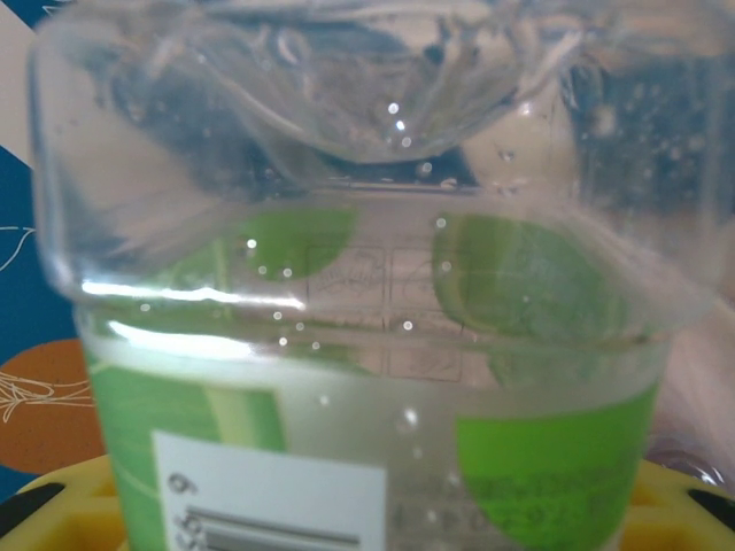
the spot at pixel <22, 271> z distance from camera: 18.4 in
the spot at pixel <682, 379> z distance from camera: 8.3 in
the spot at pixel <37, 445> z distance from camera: 19.7 in
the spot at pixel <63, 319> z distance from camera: 19.7 in
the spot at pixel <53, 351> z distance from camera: 19.6 in
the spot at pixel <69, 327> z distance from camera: 19.9 in
